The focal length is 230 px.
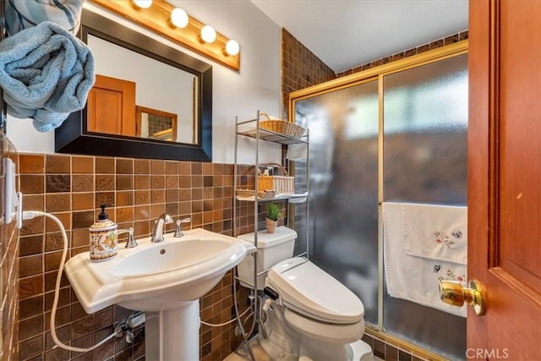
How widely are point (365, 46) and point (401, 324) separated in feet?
7.04

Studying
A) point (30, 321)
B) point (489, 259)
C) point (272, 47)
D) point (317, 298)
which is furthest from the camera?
point (272, 47)

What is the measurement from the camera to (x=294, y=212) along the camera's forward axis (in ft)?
6.21

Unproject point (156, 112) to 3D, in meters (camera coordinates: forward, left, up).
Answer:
(1.13, 0.55, 0.33)

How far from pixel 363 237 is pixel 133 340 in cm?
141

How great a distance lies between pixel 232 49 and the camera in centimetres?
138

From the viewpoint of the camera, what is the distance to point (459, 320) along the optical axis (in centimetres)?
128

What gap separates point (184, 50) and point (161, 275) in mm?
1130

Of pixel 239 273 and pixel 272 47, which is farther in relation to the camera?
pixel 272 47

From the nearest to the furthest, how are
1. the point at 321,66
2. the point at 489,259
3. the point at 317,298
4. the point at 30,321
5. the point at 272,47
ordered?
the point at 489,259 → the point at 30,321 → the point at 317,298 → the point at 272,47 → the point at 321,66

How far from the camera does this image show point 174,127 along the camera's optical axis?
3.87ft

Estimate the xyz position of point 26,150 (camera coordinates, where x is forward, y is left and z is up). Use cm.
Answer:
(76, 81, 10)

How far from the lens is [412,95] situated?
1.41m

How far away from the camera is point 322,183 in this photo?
5.93 ft

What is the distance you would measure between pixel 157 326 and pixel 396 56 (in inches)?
104

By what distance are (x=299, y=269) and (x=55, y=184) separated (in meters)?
1.23

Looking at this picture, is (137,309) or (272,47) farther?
(272,47)

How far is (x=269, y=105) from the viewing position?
1743mm

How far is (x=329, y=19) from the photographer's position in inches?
66.8

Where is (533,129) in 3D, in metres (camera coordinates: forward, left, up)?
(0.31, -0.36, 0.07)

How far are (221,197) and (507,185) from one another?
3.96ft

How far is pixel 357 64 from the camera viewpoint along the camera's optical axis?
7.62 feet

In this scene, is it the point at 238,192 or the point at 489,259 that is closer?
the point at 489,259
